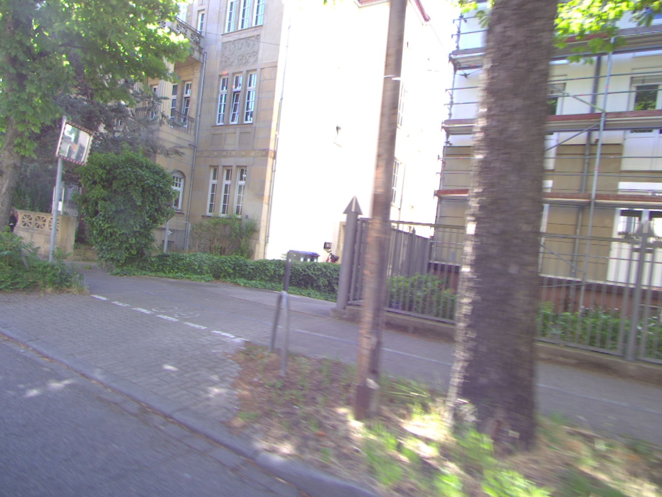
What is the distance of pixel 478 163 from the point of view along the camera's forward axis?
3.16 meters

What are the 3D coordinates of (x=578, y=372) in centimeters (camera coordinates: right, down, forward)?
(368, 177, 591)

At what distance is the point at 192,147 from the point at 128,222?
8731mm

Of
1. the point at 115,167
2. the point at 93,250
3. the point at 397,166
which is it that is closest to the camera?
the point at 397,166

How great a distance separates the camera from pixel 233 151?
1824 centimetres

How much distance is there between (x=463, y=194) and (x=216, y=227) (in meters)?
9.89

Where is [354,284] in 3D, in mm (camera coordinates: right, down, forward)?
(487, 715, 8323)

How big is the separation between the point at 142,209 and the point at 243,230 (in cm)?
609

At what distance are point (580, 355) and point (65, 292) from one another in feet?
30.4

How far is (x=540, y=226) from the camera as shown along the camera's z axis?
9.56 feet

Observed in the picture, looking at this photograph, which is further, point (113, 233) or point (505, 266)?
point (113, 233)

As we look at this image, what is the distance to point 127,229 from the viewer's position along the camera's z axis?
11524 mm

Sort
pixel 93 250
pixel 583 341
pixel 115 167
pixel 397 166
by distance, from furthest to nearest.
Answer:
pixel 93 250 > pixel 115 167 > pixel 583 341 > pixel 397 166

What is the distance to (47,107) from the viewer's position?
910 centimetres

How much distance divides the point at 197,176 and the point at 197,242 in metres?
4.41

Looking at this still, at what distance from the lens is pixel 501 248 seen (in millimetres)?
2956

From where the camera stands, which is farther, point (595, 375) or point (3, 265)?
point (3, 265)

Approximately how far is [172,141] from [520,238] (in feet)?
59.8

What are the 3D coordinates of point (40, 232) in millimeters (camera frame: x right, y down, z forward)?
(-9990, -524, 14402)

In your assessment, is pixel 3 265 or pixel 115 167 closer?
pixel 3 265

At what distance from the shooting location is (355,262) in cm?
855

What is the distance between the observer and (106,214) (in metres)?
11.4

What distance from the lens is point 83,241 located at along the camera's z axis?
584 inches
